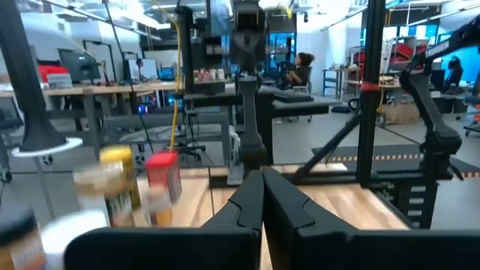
**Question:** Give me the in-plane correction for aiming the gripper at the dark lid @ (x=17, y=217). Report lengths in millimetres. Write numbers in words.
**Answer:** left two hundred twenty-one millimetres, down ninety-two millimetres

**Question:** Is the tan-lidded jar @ (x=100, y=181) leftward or rightward of the gripper?
**Answer:** left

**Question:** What advance is still needed to bring the fingertips level with the tan-lidded jar @ (x=100, y=181) in millimetres? Write numbers in words.
**Answer:** one hundred sixty-one millimetres

**Question:** Determine if the end effector, advanced 200 millimetres along its pointing direction, would still be short of the dark lid @ (x=17, y=217). Return a boolean.
**Answer:** false

